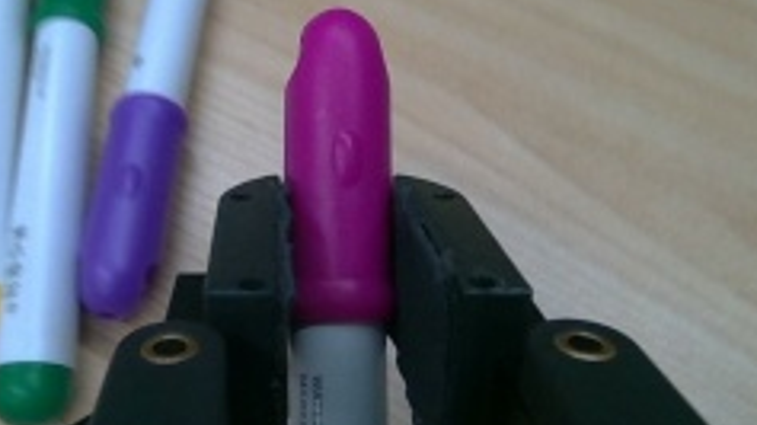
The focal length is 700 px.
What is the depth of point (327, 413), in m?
0.090
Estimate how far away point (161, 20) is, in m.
0.160
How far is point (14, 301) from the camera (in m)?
0.126
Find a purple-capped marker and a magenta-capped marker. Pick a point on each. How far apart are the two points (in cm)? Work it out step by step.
Purple-capped marker: at (132, 193), depth ≈ 13.6 cm
Magenta-capped marker: at (340, 170), depth ≈ 9.9 cm
Gap across the image ≈ 3.8 cm
Depth gap = 13.6 − 9.9 = 3.7 cm
Total distance = √(gap across the image² + depth gap²) = √(3.8² + 3.7²) = 5.3 cm
